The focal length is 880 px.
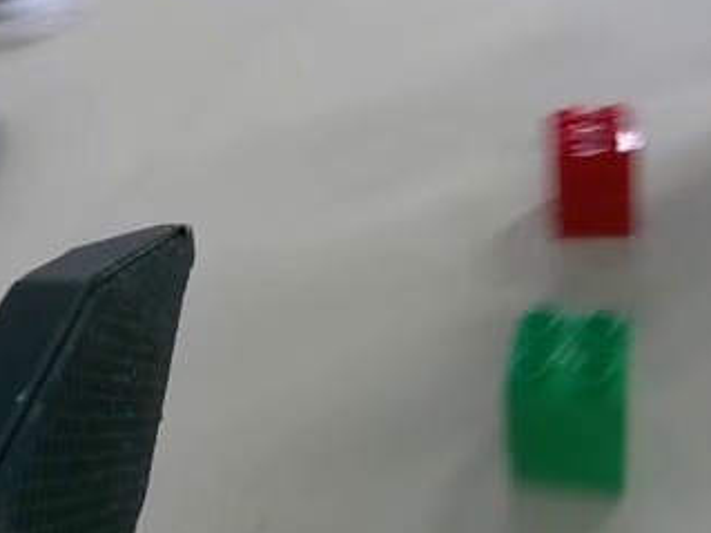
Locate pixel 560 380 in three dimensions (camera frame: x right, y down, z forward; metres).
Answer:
(0.053, 0.029, 0.226)

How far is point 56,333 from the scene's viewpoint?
0.236ft

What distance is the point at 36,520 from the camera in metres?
0.066

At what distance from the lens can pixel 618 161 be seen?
31.6cm

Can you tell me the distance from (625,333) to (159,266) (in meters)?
0.169

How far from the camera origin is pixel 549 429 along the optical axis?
232mm

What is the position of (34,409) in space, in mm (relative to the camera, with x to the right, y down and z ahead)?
(-23, 10, 66)

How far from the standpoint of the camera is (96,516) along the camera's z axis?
2.99 inches

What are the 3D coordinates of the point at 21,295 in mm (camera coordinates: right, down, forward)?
(-28, 2, 78)

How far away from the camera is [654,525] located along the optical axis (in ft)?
0.740

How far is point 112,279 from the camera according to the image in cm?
8.1

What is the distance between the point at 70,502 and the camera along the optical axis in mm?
71

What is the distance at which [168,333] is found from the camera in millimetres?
98

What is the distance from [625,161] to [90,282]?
0.270 meters
